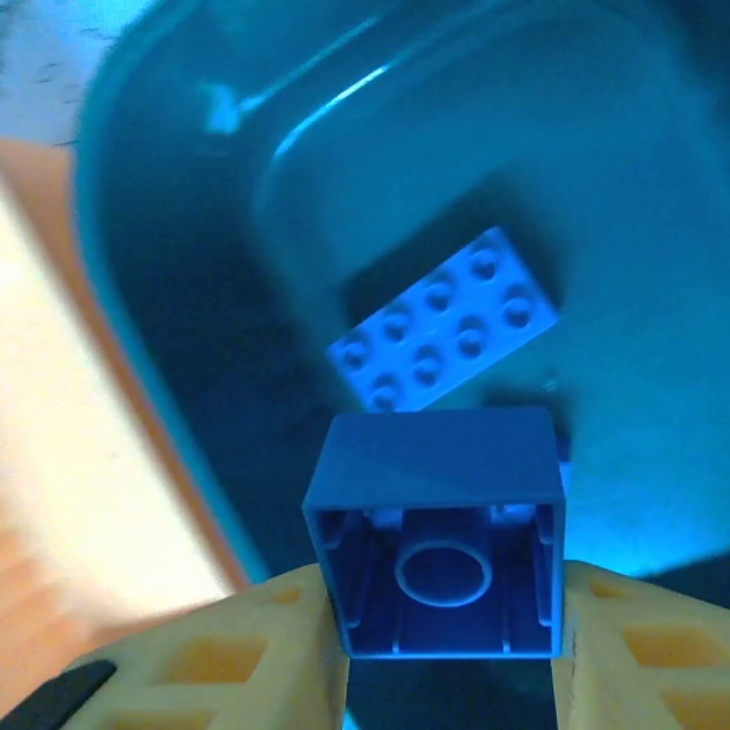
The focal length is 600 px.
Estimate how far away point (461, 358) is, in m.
0.177
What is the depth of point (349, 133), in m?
0.187
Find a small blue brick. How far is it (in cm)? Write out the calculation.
Position in the image: (481, 304)
Opposite edges: (354, 389), (528, 272)
Size in the image = √((528 − 354)² + (389 − 272)²) = 210 px
True size ≈ 6.5 cm
Depth = focal length × true size ÷ size in the image = 600 × 6.5 ÷ 210 = 18.6 cm
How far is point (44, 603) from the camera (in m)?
0.278
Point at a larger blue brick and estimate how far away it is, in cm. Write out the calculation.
Position in the image: (437, 508)
Opposite edges: (311, 533), (563, 533)
Size in the image = 563 − 311 = 252 px
True size ≈ 3.2 cm
Depth = focal length × true size ÷ size in the image = 600 × 3.2 ÷ 252 = 7.6 cm
